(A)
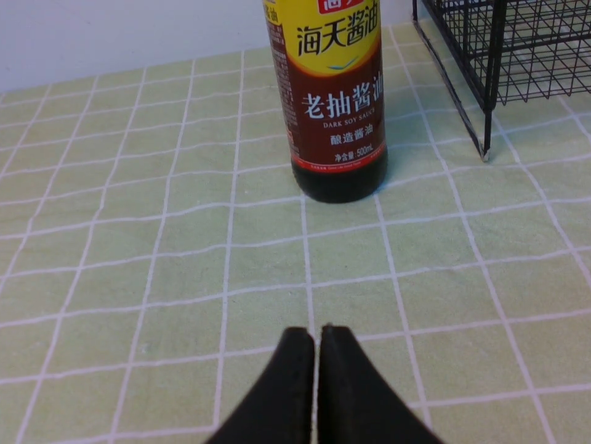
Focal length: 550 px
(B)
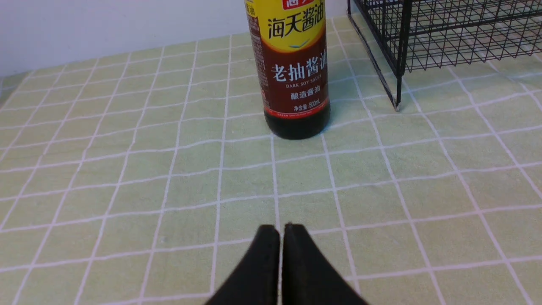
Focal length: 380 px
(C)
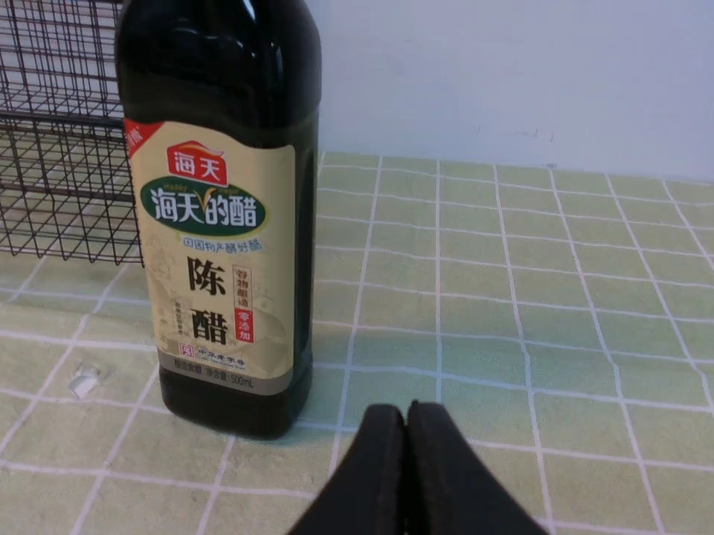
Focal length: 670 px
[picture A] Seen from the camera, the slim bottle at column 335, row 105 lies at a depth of 308 mm.
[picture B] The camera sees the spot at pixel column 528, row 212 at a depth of 269 mm.
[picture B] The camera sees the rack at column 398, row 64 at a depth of 346 mm.
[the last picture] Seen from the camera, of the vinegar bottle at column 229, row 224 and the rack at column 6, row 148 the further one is the rack.
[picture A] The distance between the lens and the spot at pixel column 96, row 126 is 480 mm.
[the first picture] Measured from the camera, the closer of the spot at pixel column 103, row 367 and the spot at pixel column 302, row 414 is the spot at pixel column 302, row 414.
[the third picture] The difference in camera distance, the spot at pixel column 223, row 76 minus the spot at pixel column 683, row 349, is -199 mm.
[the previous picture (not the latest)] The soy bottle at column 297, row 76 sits 310 mm from the camera.
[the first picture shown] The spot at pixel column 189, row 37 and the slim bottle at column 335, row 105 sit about 283 mm from each other.
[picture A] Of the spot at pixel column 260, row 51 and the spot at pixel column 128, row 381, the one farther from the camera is the spot at pixel column 260, row 51.
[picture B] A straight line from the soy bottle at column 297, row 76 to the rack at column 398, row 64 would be 102 mm long.
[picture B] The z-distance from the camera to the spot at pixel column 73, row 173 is 367 mm.
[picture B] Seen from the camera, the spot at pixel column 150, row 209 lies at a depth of 319 mm.
